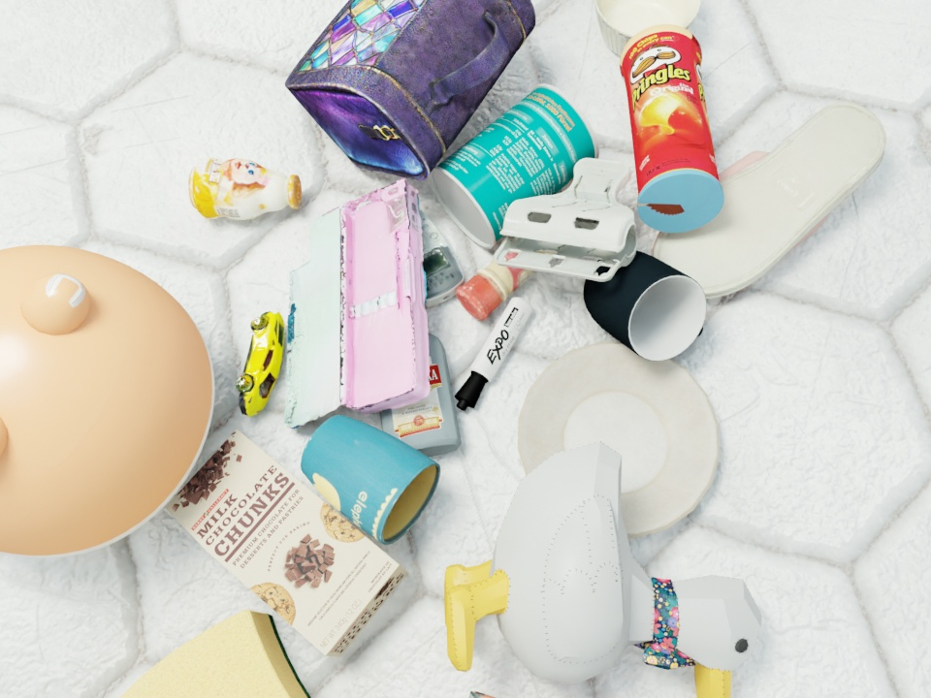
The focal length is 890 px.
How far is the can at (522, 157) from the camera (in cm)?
90.2
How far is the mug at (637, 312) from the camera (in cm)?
85.3
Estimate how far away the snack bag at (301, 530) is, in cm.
79.9
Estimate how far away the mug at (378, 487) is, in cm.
79.5
